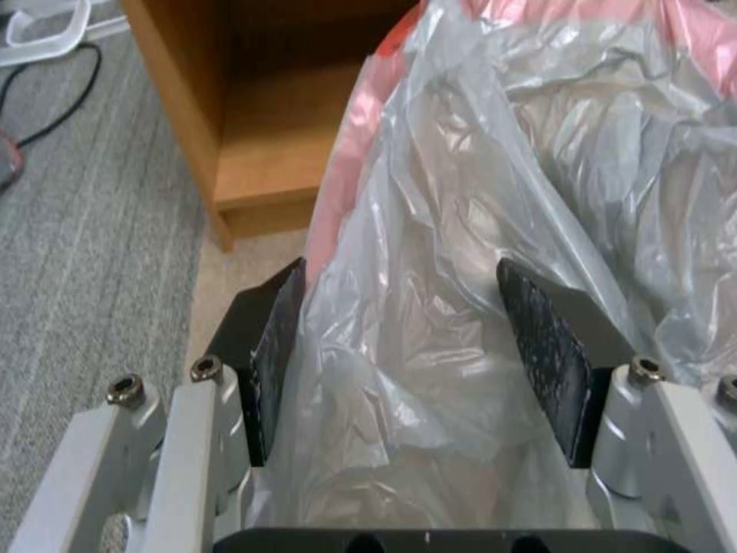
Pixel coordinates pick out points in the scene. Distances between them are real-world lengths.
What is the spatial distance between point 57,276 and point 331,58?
0.434 meters

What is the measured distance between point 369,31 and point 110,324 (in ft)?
1.580

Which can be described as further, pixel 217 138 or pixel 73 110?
pixel 73 110

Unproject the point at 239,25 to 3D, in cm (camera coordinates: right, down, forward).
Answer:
(-20.4, -29.9, 59.9)

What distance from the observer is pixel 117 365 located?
0.426 metres

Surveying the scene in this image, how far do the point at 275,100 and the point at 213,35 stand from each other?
0.097 meters

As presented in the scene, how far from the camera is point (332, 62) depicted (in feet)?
1.841

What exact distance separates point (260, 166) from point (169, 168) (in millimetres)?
201

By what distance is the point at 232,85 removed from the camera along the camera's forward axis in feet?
1.776

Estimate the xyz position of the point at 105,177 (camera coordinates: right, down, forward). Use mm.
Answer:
(-398, -111, 568)

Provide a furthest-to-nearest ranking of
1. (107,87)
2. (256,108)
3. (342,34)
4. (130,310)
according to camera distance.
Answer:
(107,87)
(342,34)
(256,108)
(130,310)

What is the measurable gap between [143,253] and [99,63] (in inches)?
15.89

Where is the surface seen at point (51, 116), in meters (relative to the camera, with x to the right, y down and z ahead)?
(-0.539, -0.203, 0.637)

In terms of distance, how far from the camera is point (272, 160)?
0.470m

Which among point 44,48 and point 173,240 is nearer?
point 173,240

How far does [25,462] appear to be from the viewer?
376 mm

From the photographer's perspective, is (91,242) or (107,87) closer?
(91,242)

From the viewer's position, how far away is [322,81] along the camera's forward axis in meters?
0.540

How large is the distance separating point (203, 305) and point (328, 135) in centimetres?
22.3

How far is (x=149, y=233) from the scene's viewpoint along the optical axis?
0.514 m

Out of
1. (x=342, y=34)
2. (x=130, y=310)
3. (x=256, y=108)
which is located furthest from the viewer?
(x=342, y=34)

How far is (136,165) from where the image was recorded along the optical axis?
1.889 ft

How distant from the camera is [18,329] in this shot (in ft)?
1.478
